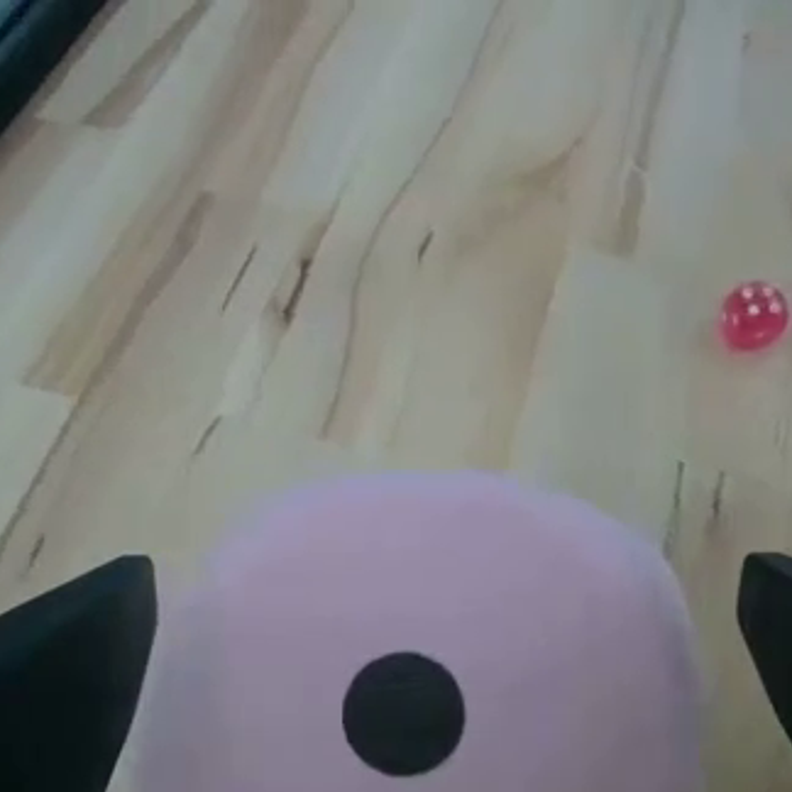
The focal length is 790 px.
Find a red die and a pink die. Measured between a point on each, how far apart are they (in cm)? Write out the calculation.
Red die: at (754, 319), depth ≈ 22.1 cm
Pink die: at (421, 700), depth ≈ 10.9 cm
Gap in the image plane ≈ 12.1 cm
Depth gap = 22.1 - 10.9 = 11.2 cm
Total distance = √(gap in the image plane² + depth gap²) = √(12.1² + 11.2²) = 16.5 cm
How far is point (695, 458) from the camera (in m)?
0.212
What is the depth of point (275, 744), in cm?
10.8
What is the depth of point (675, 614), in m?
0.115
